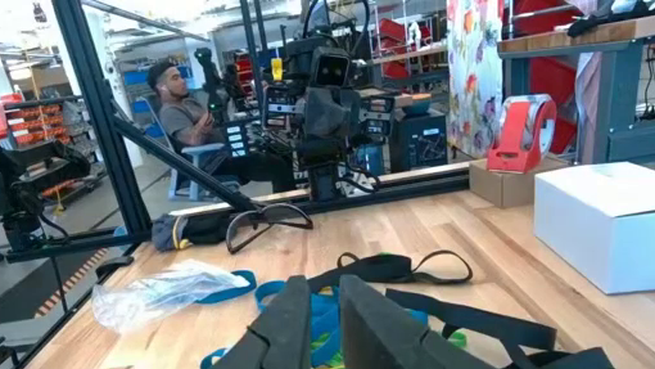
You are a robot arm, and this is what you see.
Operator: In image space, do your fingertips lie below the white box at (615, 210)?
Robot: Yes.
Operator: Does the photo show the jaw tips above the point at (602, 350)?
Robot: Yes.
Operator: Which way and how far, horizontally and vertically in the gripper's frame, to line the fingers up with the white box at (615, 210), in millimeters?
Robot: Right 278 mm / down 56 mm.
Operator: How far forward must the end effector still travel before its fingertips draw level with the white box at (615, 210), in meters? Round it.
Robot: 0.25 m.
